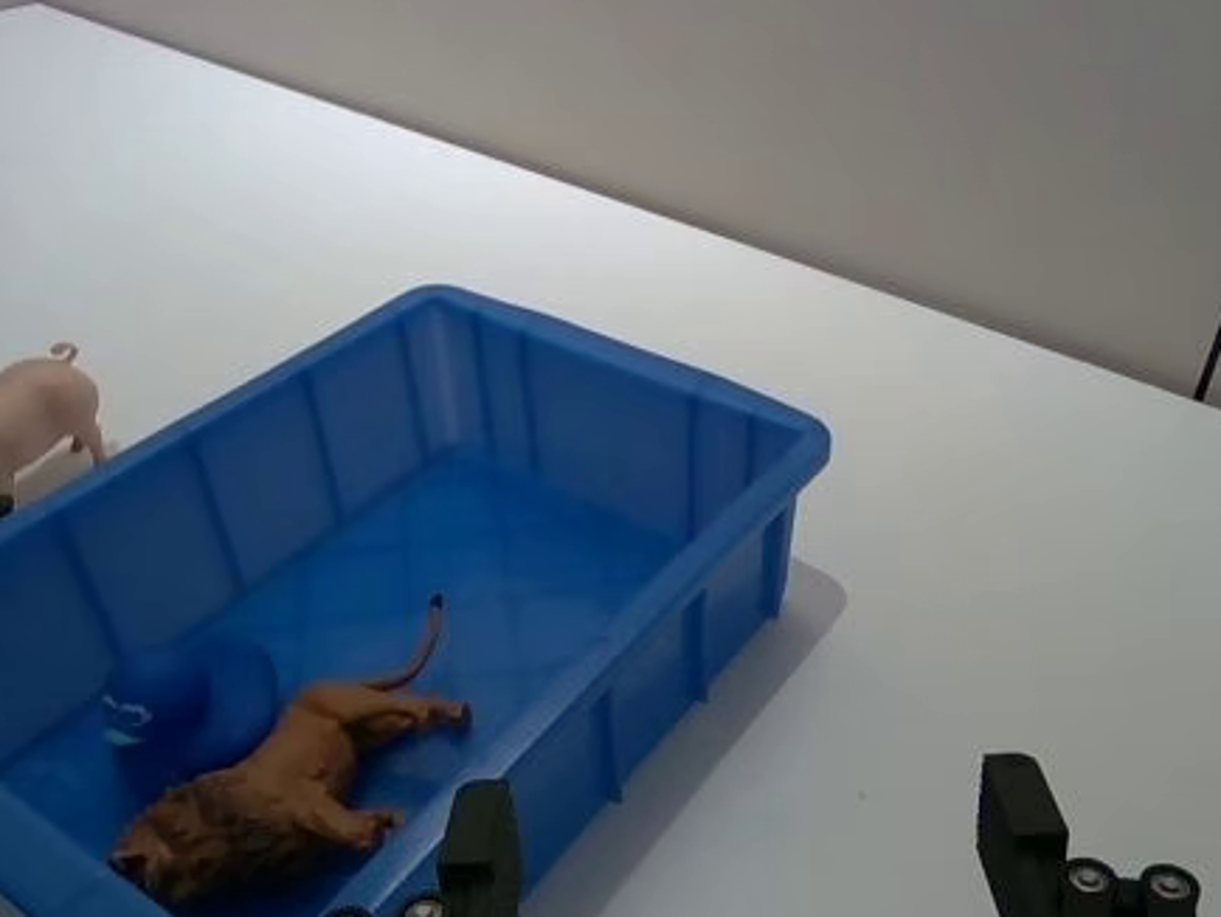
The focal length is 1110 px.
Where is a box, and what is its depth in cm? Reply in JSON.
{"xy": [662, 423], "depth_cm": 39.4}
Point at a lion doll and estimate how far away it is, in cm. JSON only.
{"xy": [271, 789], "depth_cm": 29.3}
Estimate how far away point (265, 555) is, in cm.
39.2
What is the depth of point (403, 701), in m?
0.333
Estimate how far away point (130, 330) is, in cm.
54.0
